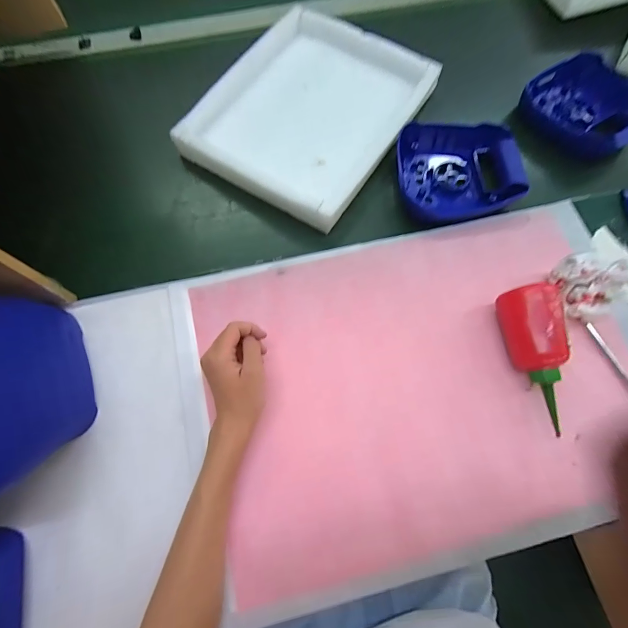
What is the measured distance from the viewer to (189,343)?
16.48 inches

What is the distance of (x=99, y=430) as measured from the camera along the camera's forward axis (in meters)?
0.38

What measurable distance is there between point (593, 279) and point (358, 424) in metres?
0.34

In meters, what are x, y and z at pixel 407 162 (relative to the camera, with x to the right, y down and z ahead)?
(0.148, -0.240, 0.549)

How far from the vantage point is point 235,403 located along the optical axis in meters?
0.33

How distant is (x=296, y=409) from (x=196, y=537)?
6.30 inches

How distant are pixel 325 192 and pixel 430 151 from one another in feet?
0.74

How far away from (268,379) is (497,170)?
1.557 ft

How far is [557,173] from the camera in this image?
0.57m

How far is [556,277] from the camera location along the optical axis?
0.44 metres

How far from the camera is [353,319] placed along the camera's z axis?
0.43 metres

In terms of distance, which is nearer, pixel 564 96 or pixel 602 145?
pixel 602 145

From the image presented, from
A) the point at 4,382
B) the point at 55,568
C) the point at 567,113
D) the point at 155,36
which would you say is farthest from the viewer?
the point at 155,36

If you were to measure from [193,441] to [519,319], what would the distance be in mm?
418

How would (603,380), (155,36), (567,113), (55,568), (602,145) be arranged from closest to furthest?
(55,568) < (603,380) < (602,145) < (567,113) < (155,36)

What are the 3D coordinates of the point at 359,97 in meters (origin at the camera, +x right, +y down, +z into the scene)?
(0.076, -0.367, 0.592)

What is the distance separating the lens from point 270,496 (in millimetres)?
345

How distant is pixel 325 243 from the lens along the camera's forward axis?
19.58 inches

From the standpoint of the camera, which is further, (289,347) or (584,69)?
(584,69)

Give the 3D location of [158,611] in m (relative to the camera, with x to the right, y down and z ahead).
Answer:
(-0.140, 0.267, 0.273)

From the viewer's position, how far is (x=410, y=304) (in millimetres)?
434

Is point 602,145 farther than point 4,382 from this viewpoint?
Yes

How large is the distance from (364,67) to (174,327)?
54.5 centimetres
